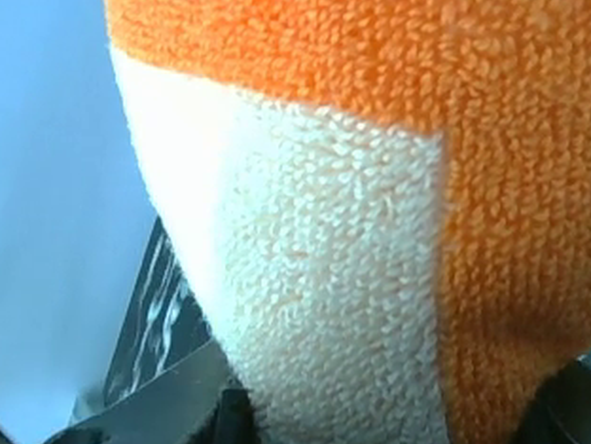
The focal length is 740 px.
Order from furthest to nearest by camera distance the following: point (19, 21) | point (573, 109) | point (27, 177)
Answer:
point (27, 177) → point (19, 21) → point (573, 109)

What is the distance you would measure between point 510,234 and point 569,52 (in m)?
0.02

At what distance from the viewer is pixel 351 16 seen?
73 mm

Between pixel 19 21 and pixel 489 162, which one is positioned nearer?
pixel 489 162

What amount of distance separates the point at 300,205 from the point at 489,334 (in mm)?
26

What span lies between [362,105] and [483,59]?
0.01 metres

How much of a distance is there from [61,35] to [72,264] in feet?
0.83

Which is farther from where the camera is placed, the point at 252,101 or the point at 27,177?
the point at 27,177

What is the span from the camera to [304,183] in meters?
0.08

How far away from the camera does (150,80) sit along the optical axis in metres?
0.09

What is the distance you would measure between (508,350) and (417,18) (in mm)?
39

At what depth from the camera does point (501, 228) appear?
77 mm

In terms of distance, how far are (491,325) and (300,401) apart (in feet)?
0.08

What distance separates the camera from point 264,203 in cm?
8.4

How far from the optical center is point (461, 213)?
7.7 cm

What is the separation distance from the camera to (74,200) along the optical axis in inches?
33.00

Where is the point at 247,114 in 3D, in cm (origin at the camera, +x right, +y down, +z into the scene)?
(-0.5, -1.2, 8.1)

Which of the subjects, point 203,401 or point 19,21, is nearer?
point 203,401

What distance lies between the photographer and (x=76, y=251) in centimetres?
86.0

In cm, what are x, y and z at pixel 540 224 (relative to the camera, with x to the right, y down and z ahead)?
(2.6, 0.0, 7.7)

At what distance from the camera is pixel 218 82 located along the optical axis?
0.08 meters

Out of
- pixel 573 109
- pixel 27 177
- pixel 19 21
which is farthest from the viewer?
pixel 27 177

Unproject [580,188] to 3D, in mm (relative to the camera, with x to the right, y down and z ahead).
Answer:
(31, -4, 77)
